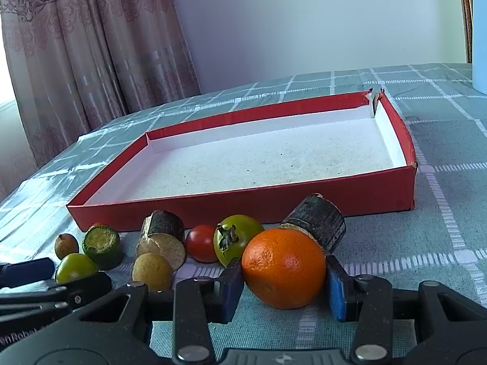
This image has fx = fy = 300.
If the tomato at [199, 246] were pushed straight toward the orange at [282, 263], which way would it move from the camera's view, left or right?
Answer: right
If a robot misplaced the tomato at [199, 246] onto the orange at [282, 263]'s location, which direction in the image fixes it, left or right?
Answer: left
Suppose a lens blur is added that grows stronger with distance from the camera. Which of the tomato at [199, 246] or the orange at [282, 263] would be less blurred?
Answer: the orange
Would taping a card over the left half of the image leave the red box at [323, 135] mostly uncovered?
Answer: yes
